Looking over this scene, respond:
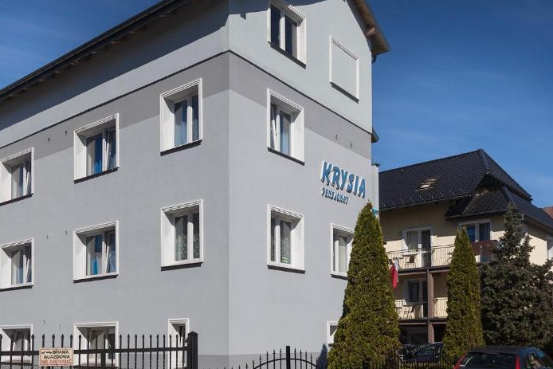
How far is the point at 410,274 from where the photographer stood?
1438 inches

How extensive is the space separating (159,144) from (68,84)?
4984 millimetres

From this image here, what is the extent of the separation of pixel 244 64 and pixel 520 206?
21663 mm

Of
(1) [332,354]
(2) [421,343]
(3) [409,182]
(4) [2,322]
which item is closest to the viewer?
(1) [332,354]

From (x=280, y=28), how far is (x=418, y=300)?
2189cm

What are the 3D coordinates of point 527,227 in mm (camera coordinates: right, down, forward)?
(11948, 2049, 34241)

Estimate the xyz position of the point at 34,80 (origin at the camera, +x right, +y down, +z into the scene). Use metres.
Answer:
(-7.31, -3.16, 21.97)

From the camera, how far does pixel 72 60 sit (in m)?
20.5

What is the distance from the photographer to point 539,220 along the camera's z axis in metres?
35.2

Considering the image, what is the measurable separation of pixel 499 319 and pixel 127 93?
52.2ft

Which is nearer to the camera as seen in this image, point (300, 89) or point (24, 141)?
point (300, 89)

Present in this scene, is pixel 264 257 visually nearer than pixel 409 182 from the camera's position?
Yes

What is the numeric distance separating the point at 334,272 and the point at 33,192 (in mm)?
9508

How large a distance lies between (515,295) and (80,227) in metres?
15.8

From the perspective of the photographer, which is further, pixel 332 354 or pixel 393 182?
pixel 393 182

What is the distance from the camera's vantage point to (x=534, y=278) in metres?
27.2

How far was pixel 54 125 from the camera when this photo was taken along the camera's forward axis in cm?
2166

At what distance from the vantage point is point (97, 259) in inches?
790

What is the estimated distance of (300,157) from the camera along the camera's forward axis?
62.8ft

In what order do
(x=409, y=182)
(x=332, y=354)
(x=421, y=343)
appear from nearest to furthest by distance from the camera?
(x=332, y=354), (x=421, y=343), (x=409, y=182)

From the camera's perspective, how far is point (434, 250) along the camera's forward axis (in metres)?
36.2

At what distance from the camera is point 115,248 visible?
19.0 meters

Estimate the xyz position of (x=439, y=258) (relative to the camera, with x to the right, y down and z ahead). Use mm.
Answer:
(8158, 3706, 36048)
